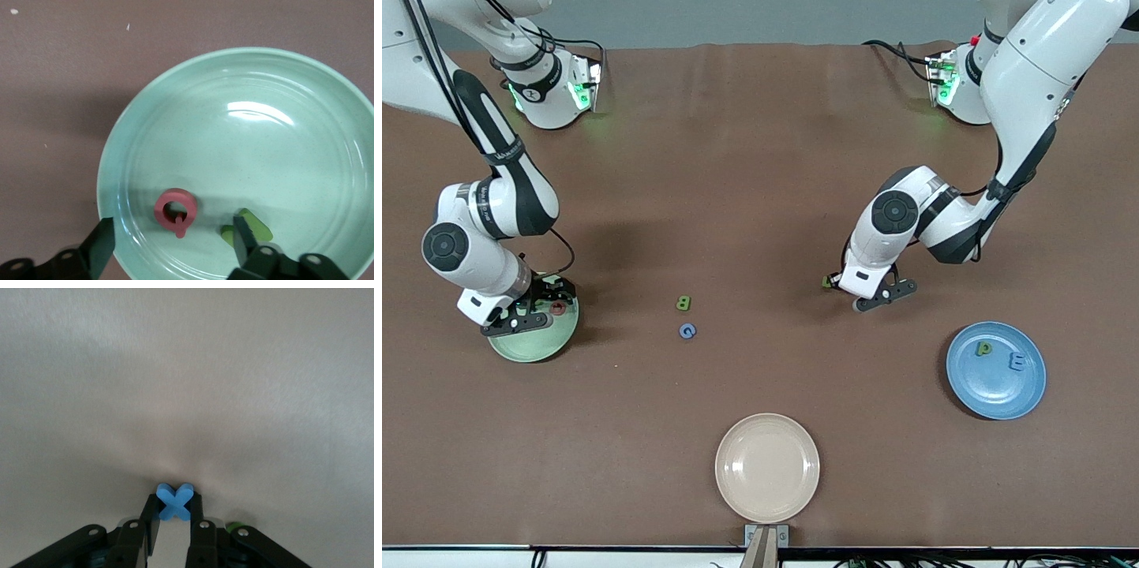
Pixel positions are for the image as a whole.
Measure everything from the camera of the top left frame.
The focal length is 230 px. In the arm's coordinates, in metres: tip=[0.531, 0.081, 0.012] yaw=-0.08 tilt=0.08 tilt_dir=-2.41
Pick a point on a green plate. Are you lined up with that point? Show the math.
Green plate: at (304, 133)
Going straight down, the gripper lands at: (174, 217)
Offset right in the image: about 0.094 m
Offset up in the image: about 0.063 m
Image right, in the arm's axes = (cos(yaw), sin(yaw)) = (cos(-0.08), sin(-0.08)) = (0.997, -0.080)
Image up, in the arm's axes = (-sin(yaw), cos(yaw)) = (0.080, 0.997)
Move = offset right * image right + offset up * image up = 0.094 * (0.997, -0.080) + 0.063 * (0.080, 0.997) = (0.099, 0.055) m
Target = tip + move = (0.531, 0.081) + (0.099, 0.055) = (0.630, 0.136) m
Length of the move = sqrt(0.099^2 + 0.055^2) = 0.113 m
Lined up (within 0.02 m)? 0.113 >= 0.02, so no
